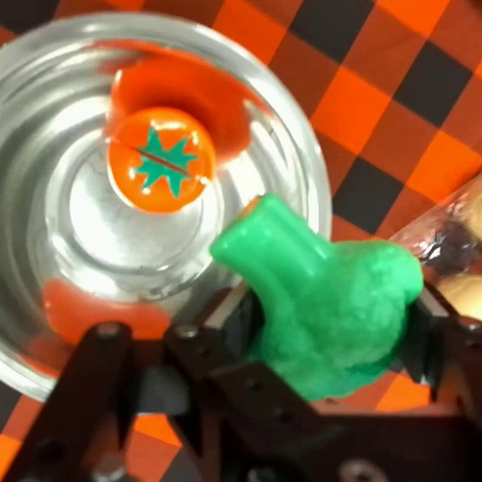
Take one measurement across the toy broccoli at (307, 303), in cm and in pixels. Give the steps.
Physical size: about 4.9 cm
Endpoints: (240, 276), (398, 341)
Size in the image = sqrt((398 - 240)^2 + (341 - 276)^2) = 171 px
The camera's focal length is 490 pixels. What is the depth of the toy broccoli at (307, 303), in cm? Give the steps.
Distance = focal length * physical size / size in the image = 490 * 4.9 / 171 = 14.0 cm
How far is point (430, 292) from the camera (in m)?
0.147
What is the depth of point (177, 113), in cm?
23.9
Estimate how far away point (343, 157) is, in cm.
32.0
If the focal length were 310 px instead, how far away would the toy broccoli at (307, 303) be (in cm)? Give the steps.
Distance = focal length * physical size / size in the image = 310 * 4.9 / 171 = 8.9 cm
